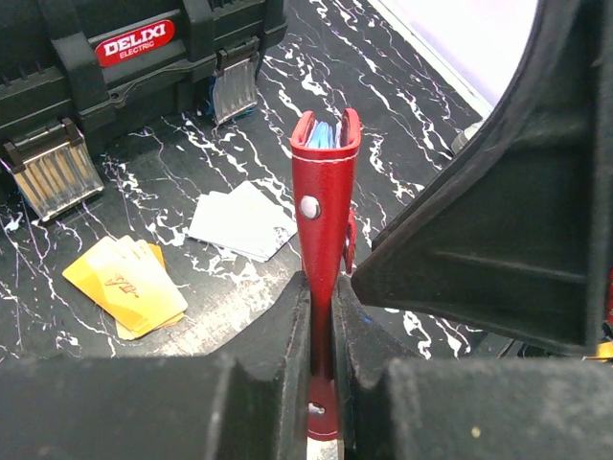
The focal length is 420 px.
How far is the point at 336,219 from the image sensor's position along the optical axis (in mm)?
111

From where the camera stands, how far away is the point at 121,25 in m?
0.351

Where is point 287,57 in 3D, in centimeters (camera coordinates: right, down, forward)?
(-2.7, -25.5, 61.7)

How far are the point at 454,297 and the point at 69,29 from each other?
1.108ft

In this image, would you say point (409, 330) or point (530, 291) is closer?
point (530, 291)

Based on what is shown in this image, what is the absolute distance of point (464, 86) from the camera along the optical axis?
712 millimetres

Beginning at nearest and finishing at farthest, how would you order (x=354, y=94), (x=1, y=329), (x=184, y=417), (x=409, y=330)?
(x=184, y=417) < (x=1, y=329) < (x=409, y=330) < (x=354, y=94)

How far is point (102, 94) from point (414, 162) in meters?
0.408

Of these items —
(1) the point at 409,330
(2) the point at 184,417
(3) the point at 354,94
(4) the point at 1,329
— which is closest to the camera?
(2) the point at 184,417

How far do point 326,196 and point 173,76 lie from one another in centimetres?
37.2

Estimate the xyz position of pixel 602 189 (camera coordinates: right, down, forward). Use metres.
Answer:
(0.069, -0.009, 0.092)

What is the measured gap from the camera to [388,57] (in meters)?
0.686

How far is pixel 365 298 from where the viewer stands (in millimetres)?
155

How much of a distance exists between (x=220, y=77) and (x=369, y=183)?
0.229m

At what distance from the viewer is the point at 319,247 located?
0.374 ft

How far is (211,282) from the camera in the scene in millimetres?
440

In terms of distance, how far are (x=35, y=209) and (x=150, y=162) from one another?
0.415 feet

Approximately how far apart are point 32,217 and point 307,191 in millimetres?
412

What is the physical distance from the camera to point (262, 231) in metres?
0.474

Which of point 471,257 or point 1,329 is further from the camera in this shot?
point 1,329

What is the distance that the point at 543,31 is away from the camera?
8.6 cm

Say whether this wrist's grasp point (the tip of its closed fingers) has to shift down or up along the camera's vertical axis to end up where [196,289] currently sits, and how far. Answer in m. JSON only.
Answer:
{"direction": "down", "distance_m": 0.043}

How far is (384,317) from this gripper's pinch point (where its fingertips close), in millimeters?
352

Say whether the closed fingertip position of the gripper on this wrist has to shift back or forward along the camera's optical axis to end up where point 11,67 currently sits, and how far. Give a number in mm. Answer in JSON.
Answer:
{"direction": "forward", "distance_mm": 163}

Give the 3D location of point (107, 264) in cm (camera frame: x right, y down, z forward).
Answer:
(-19.2, 3.4, 41.0)

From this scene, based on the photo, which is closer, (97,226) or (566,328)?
(566,328)

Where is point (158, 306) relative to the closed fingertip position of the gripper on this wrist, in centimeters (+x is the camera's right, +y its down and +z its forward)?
(-14.8, 5.5, 25.8)
